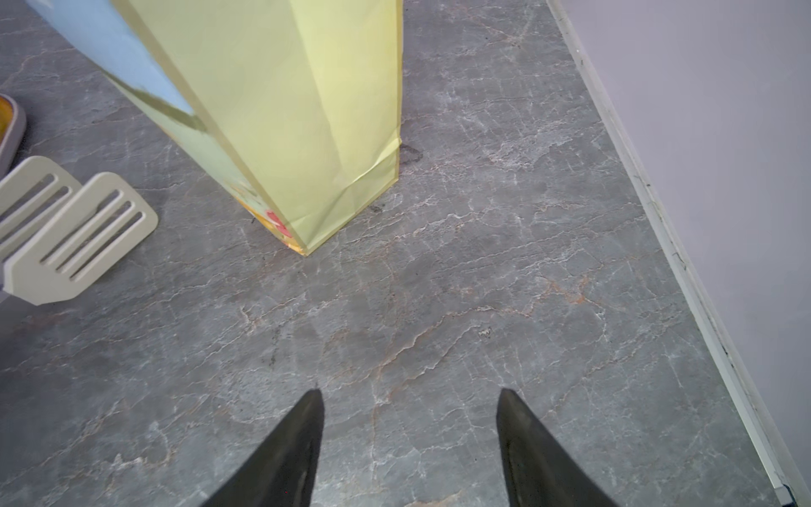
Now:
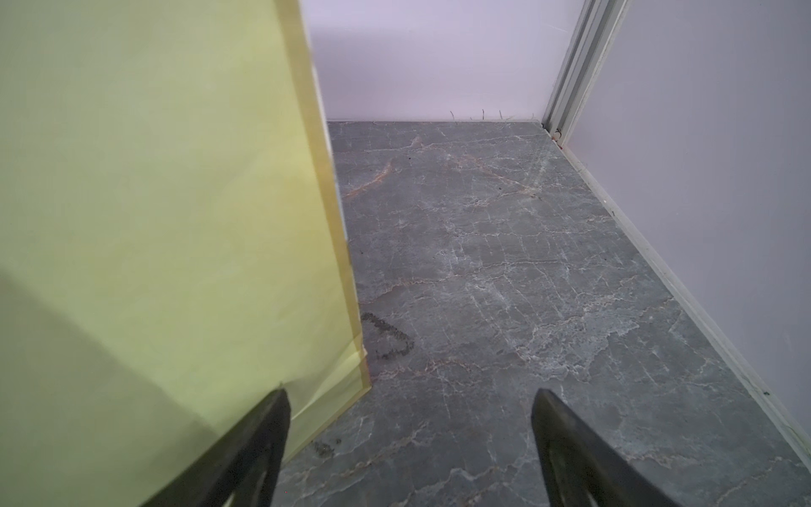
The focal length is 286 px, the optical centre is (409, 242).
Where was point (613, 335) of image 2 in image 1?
[554, 145]
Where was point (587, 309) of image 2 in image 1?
[539, 130]
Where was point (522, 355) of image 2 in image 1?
[492, 159]
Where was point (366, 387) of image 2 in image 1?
[396, 178]
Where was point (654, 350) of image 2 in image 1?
[577, 153]
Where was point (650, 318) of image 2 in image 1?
[581, 134]
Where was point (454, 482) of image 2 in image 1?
[449, 219]
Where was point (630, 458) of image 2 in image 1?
[547, 206]
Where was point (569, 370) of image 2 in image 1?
[521, 166]
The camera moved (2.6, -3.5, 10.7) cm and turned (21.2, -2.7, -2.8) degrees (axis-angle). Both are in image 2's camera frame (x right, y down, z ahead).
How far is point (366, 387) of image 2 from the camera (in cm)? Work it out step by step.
Same point in image 1: (396, 178)
Lens distortion: small, but non-square pixels can throw off triangulation
Depth ≈ 16.8 cm
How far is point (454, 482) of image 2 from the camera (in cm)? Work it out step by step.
Same point in image 1: (449, 219)
Lens distortion: small, but non-square pixels can throw off triangulation
Depth ≈ 14.4 cm
